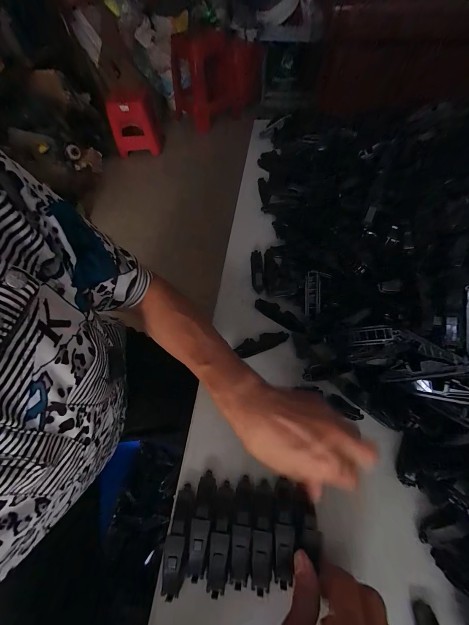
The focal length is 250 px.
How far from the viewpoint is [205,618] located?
24.9 cm

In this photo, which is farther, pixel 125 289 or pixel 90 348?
pixel 125 289

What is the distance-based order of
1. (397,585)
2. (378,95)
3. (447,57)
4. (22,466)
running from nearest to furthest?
(22,466) < (397,585) < (447,57) < (378,95)

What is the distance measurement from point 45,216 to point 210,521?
0.300 metres

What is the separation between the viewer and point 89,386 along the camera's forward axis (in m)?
0.216

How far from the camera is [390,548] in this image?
233mm

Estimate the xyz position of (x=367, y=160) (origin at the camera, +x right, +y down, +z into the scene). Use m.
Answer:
(0.236, -0.269, 0.442)

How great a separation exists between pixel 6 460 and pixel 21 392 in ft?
0.153

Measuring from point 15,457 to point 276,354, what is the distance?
0.279m

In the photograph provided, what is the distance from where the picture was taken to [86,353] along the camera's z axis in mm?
223

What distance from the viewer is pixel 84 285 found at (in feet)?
0.776

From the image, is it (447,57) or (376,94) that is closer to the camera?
(447,57)

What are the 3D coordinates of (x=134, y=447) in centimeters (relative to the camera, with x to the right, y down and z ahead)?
(-27.5, 37.0, 68.4)

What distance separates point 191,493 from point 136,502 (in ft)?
1.661

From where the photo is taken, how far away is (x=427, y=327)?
9.81 inches

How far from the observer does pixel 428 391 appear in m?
0.258

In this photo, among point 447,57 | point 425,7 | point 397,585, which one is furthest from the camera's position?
point 447,57

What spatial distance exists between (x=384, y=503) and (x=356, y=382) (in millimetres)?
118

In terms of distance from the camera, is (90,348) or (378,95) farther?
(378,95)

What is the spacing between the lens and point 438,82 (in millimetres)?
741

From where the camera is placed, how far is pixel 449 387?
0.815ft

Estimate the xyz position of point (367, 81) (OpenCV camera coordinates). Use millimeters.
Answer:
(385, -671, 724)

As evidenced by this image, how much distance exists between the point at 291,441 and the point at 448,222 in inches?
11.51
